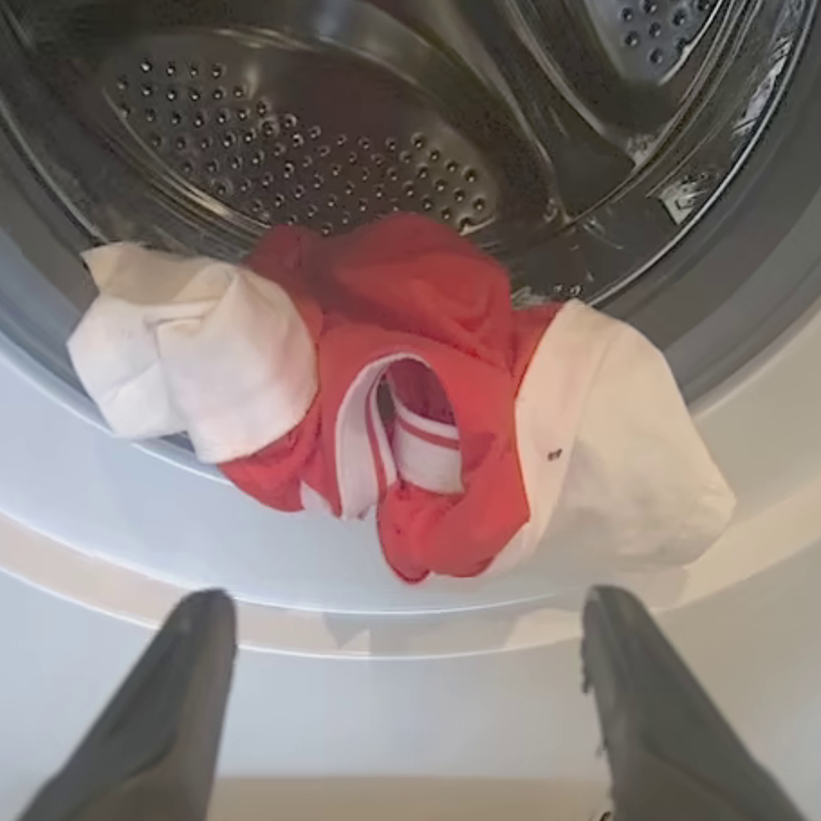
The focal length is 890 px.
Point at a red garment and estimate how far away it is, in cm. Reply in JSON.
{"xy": [405, 296], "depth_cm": 32.9}
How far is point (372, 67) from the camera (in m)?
0.59
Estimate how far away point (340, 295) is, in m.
0.35
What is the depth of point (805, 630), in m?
0.40
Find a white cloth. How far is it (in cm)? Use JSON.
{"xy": [195, 365], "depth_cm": 29.2}
